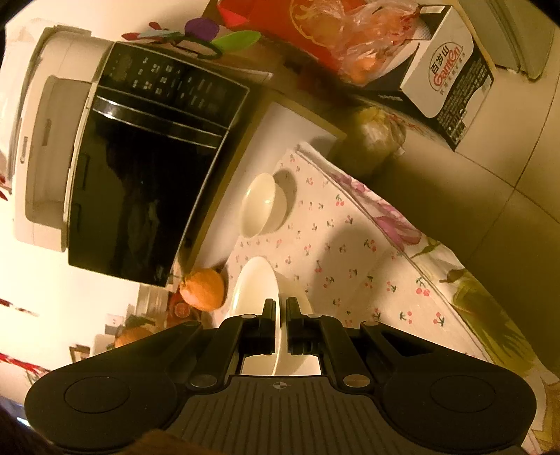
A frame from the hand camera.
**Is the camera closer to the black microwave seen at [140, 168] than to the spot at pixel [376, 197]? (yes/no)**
no

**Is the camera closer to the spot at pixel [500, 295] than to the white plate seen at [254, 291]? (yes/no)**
no

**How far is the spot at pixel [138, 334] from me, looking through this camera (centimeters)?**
roughly 44.4 cm

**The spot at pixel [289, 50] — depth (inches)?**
roughly 18.0 in

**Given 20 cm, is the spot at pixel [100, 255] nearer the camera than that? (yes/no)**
no

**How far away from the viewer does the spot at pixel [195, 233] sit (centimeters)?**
roughly 52.9 cm

